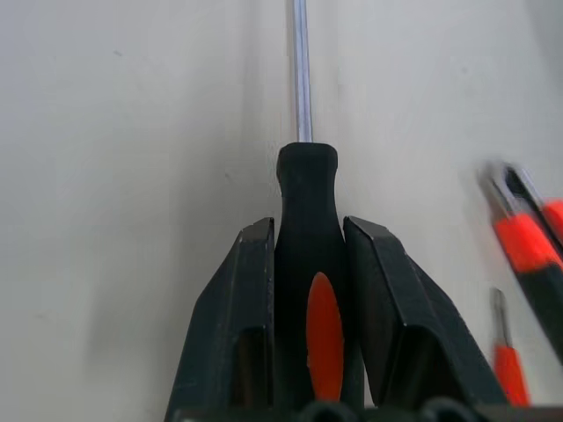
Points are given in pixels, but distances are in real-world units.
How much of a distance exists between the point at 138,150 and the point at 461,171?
0.112 metres

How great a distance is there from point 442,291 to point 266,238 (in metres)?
0.039

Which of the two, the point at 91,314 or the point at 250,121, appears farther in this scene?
the point at 250,121

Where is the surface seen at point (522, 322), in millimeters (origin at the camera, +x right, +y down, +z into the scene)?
(77, 35, 109)

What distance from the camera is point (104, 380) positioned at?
88 mm

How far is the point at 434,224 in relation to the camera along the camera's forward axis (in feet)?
0.382

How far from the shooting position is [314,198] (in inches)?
3.68

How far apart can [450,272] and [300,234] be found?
57 mm

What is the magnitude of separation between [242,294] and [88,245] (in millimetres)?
60

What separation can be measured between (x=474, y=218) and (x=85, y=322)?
125mm

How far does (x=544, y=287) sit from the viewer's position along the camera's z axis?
0.106 metres

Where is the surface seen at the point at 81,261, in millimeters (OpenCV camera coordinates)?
(-57, 14, 98)

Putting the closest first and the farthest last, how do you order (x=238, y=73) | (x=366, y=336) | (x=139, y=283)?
(x=366, y=336), (x=139, y=283), (x=238, y=73)

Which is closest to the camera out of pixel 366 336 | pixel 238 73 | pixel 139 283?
pixel 366 336

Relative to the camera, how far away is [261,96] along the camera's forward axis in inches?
4.94

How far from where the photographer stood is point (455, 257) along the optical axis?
114 millimetres

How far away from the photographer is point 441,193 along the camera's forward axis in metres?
0.120

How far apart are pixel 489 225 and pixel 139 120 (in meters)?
0.125

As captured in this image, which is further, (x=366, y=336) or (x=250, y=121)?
(x=250, y=121)

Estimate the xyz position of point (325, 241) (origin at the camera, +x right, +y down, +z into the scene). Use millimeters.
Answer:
(11, 7, 87)

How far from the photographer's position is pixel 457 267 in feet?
0.371

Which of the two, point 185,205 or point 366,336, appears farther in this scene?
point 185,205

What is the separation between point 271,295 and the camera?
66 millimetres
